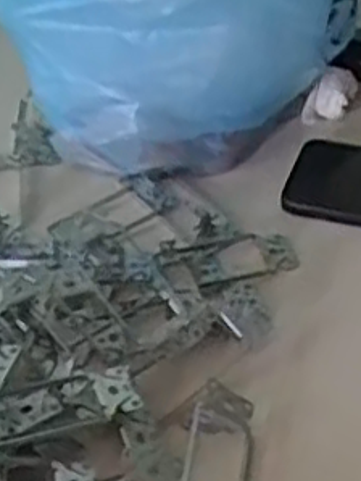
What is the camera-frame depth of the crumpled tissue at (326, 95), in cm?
69.7
